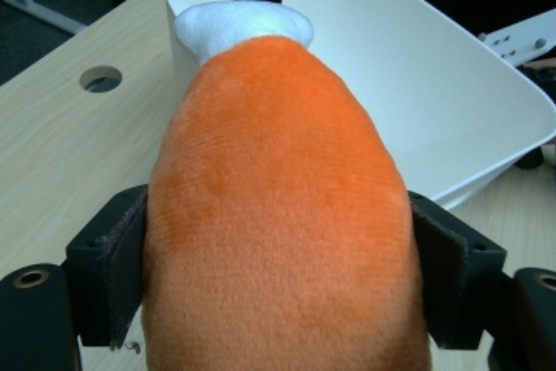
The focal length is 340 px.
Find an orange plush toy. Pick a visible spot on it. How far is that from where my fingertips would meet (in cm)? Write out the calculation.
Where the fingertips would meet: pixel (266, 204), depth ≈ 11.2 cm
Orange plush toy: pixel (283, 271), depth ≈ 6.4 cm
Forward = object depth − fingertip depth = 6.4 − 11.2 = -4.8 cm
Right of the fingertips ≈ -0.1 cm
Down from the fingertips ≈ 1.0 cm
Distance = √(forward² + right² + down²) = √((-4.8)² + (-0.1)² + 1.0²) = 4.9 cm
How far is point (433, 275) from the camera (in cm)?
7.3
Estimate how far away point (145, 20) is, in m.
0.465
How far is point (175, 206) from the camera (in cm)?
7.6
